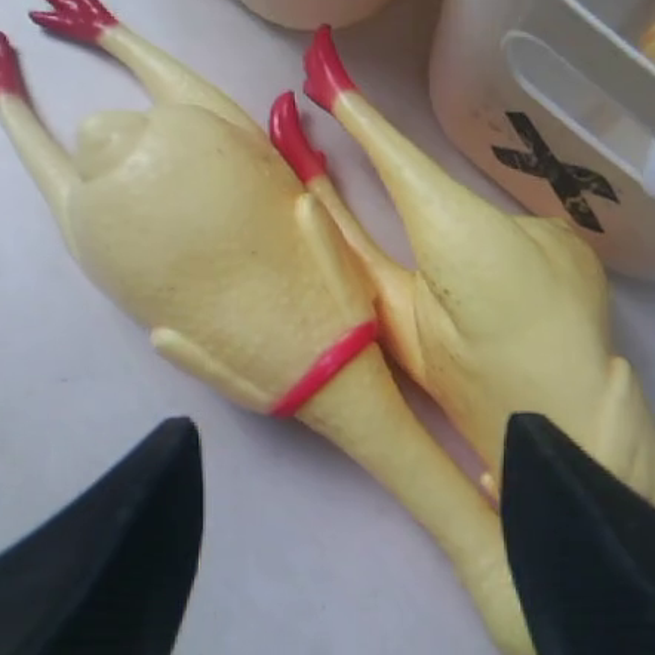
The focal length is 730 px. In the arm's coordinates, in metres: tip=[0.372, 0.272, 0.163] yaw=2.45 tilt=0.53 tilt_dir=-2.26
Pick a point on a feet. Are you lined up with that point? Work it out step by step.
Feet: at (80, 18)
Going straight down, the gripper lands at: (347, 439)
Offset right in the image: about -0.123 m
Offset up in the image: about 0.183 m
Image right, in the arm's axes = (cos(yaw), sin(yaw)) = (cos(2.45), sin(2.45)) = (-0.770, 0.638)
Image up, in the arm's axes = (-sin(yaw), cos(yaw)) = (-0.638, -0.770)
Move = offset right * image right + offset up * image up = -0.123 * (-0.770, 0.638) + 0.183 * (-0.638, -0.770) = (-0.022, -0.219) m
Goal = tip + move = (0.372, 0.272) + (-0.022, -0.219) = (0.350, 0.053) m
Length of the move = sqrt((-0.022)^2 + (-0.219)^2) = 0.220 m
Lined up (within 0.02 m)? 0.220 >= 0.02, so no
